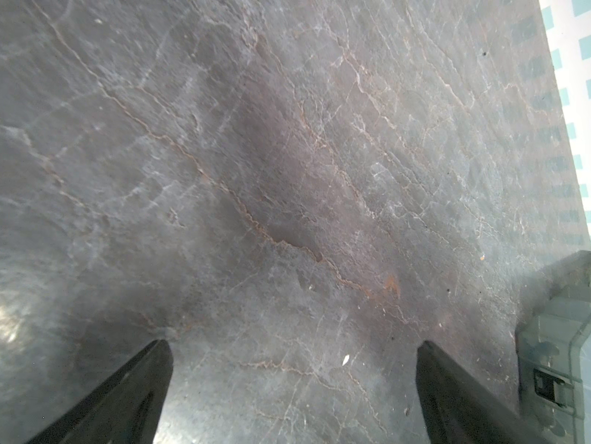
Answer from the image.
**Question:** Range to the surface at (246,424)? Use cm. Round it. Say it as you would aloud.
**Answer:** thirteen centimetres

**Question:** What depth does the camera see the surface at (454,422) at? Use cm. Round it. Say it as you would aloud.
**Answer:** seven centimetres

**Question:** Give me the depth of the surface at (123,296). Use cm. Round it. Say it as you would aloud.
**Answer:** ten centimetres

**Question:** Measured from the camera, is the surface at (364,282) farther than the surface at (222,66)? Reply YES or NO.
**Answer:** YES

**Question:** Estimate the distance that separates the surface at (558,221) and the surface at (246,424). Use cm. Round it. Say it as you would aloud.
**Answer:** fifty-one centimetres

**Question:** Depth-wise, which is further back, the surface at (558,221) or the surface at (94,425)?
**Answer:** the surface at (558,221)

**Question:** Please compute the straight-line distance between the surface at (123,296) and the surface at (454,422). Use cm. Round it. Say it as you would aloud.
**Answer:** twelve centimetres

